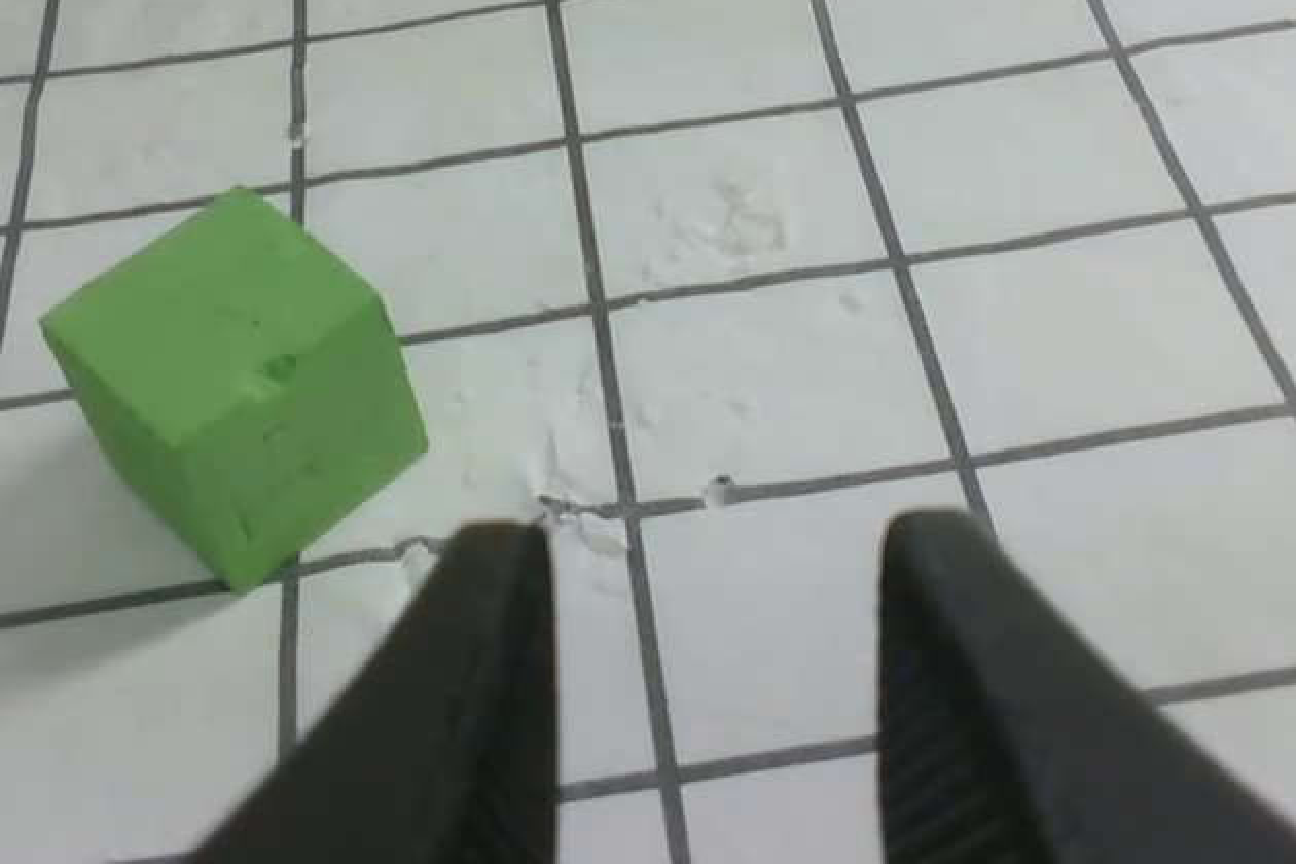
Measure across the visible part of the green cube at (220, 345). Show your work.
Physical span ≈ 4.8 cm
Opposite edges: (149, 245), (343, 518)
Span in pixels = √((343 − 149)² + (518 − 245)²) = 335 px
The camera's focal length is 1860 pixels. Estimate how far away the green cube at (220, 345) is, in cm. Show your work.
Distance from the camera = focal length × physical span / span in pixels = 1860 × 4.8 / 335 = 26.7 cm
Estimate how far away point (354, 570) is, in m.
0.27
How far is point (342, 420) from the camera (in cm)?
26.1
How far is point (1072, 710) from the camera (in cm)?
8.9
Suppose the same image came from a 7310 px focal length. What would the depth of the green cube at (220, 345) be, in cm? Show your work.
Distance from the camera = focal length × physical span / span in pixels = 7310 × 4.8 / 335 = 104.7 cm
